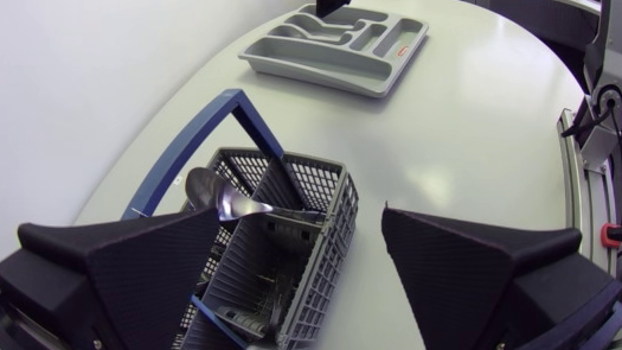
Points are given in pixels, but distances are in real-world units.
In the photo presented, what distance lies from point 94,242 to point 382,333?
0.28 metres

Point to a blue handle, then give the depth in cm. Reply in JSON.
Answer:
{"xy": [206, 129], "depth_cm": 16.4}

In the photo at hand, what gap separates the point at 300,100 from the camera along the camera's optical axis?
49.0 cm

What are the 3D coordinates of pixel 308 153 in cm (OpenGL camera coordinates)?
(-0.4, 3.3, -41.0)

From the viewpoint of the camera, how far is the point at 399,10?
0.62 m

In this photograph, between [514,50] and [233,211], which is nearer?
[233,211]

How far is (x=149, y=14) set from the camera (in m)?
0.52

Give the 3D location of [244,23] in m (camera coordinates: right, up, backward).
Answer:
(-0.231, 0.526, -0.810)

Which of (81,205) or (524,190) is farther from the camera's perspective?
(81,205)

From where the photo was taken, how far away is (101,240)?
0.04m

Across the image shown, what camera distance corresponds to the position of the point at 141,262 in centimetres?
5.4

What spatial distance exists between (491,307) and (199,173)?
7.63 inches

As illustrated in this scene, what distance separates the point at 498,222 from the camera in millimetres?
270

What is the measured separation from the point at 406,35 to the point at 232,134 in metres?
0.45

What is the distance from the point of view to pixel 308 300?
7.94 inches

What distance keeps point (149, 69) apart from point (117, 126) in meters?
0.17

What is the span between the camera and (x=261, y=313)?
0.26 m

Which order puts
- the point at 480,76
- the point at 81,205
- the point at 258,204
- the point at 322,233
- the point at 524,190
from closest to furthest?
the point at 322,233 < the point at 258,204 < the point at 524,190 < the point at 480,76 < the point at 81,205
